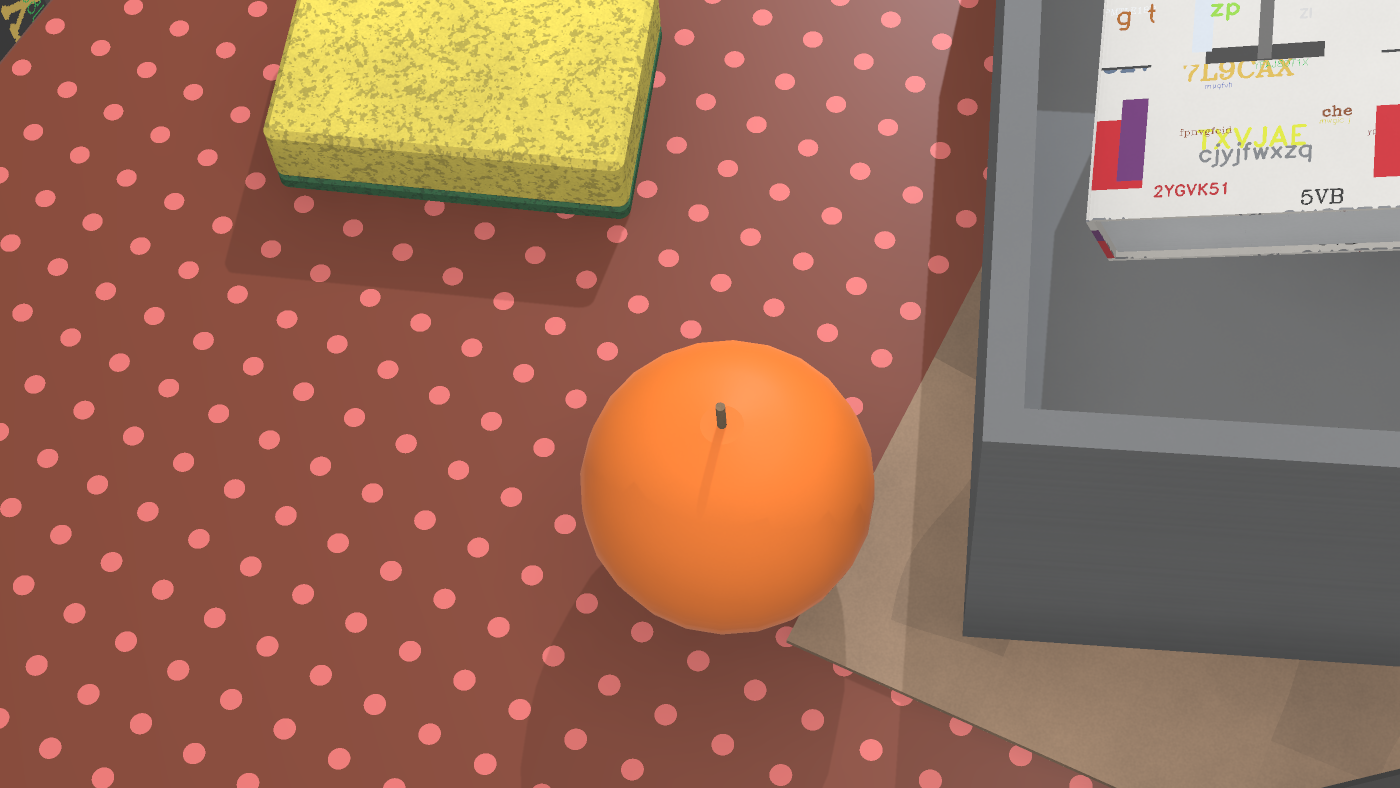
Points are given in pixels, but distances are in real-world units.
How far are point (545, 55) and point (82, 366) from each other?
6.55 inches

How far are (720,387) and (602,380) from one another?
0.306 feet

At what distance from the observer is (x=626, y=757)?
0.718 m

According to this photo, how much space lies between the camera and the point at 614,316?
2.569 feet

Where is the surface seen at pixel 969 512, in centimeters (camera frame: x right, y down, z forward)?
(7.5, 3.3, 73.8)

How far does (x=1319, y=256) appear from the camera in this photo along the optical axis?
775mm

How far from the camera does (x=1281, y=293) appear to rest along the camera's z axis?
2.526 feet

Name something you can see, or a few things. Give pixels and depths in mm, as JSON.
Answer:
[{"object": "sponge", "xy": [468, 101], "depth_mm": 785}]

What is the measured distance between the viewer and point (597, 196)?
78.8 cm

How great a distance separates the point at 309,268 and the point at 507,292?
0.201 feet

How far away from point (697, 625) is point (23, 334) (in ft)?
0.773

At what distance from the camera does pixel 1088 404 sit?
756 millimetres

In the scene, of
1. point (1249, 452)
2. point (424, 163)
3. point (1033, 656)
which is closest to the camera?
point (1249, 452)

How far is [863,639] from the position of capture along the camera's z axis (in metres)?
0.729

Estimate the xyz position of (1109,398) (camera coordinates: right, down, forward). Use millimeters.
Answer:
(118, 1, 757)

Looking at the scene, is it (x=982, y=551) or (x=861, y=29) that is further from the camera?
(x=861, y=29)

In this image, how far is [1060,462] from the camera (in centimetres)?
62.8

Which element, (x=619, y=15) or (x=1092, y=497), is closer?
(x=1092, y=497)
